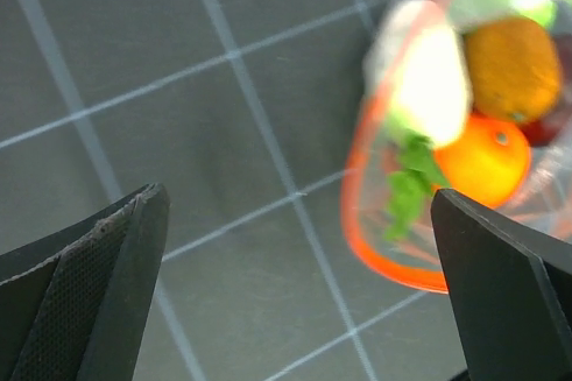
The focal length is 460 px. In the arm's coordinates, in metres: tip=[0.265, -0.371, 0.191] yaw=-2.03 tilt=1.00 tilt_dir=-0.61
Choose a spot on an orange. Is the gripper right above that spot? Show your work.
Orange: at (485, 164)
Where the gripper would land: (243, 196)
Offset right in the image ~ 0.143 m
Offset up in the image ~ 0.019 m
Image right, in the arm's axes = (cos(yaw), sin(yaw)) = (cos(-2.03), sin(-2.03)) = (-0.443, -0.896)
Image up, in the arm's axes = (-sin(yaw), cos(yaw)) = (0.896, -0.443)
Move = offset right * image right + offset up * image up = 0.143 * (-0.443, -0.896) + 0.019 * (0.896, -0.443) = (-0.046, -0.137) m
Target = tip + move = (0.265, -0.371) + (-0.046, -0.137) = (0.219, -0.508) m
Length of the move = sqrt((-0.046)**2 + (-0.137)**2) = 0.145 m
Lined up (within 0.02 m)? 0.145 >= 0.02, so no
